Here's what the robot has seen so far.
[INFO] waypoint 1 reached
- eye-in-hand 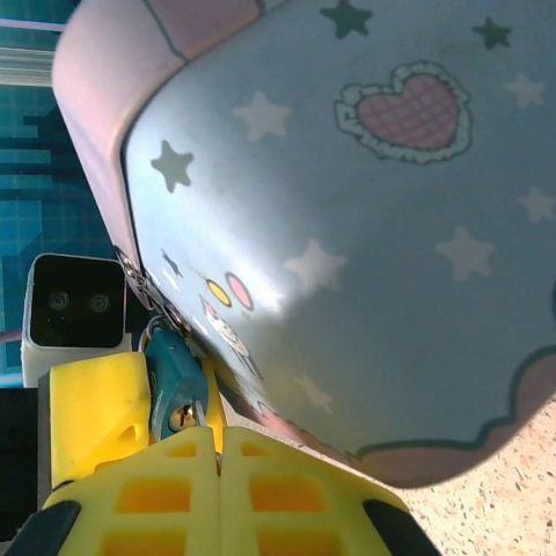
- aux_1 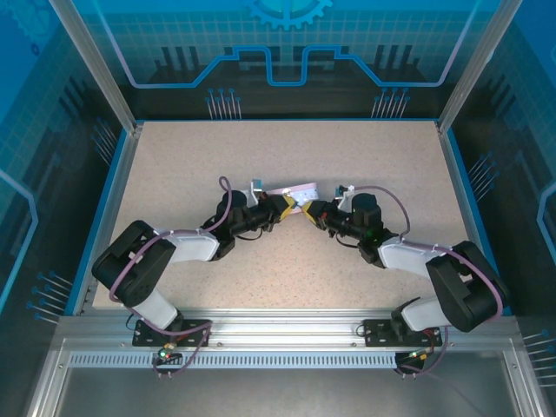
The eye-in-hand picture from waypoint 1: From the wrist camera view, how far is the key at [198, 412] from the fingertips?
approximately 22 millimeters
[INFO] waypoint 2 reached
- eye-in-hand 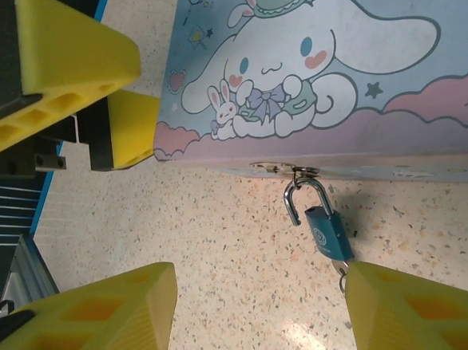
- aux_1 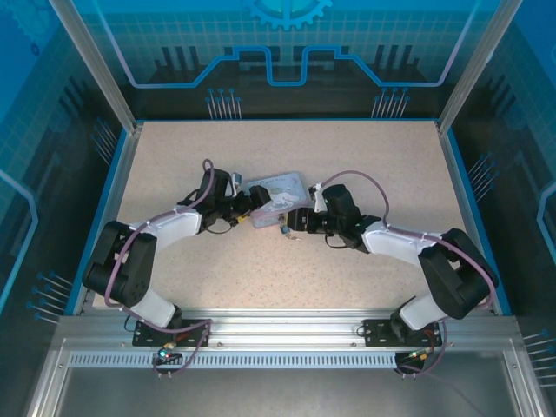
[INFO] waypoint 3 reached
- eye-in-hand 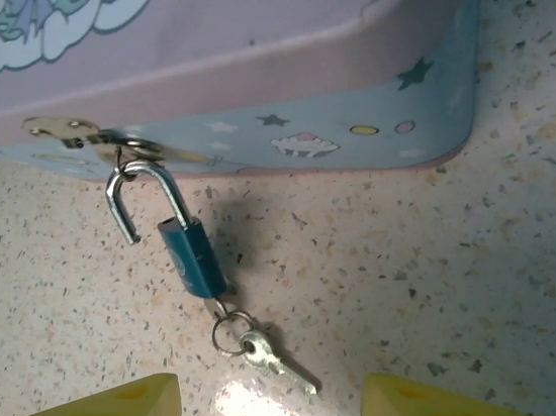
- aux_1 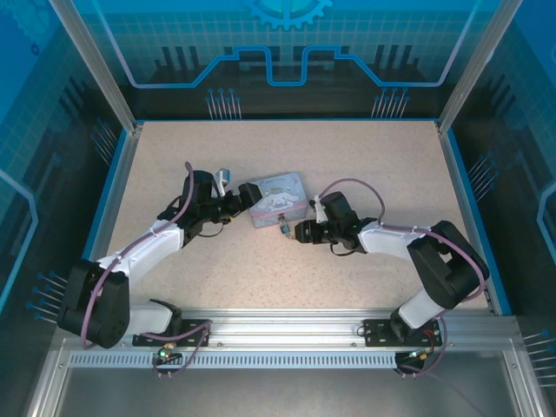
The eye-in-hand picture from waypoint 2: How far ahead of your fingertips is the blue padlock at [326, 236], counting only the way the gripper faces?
approximately 58 millimeters
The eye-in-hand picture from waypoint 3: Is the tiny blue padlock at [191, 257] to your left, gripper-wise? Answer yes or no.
yes
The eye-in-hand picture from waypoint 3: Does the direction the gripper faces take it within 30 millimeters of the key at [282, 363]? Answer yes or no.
yes
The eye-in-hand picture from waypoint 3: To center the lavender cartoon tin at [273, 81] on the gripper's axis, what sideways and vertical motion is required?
right: 0 millimeters; up: 68 millimeters
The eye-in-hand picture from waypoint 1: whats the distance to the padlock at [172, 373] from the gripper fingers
approximately 27 millimeters
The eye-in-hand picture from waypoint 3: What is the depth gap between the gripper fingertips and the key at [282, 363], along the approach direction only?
approximately 30 millimeters
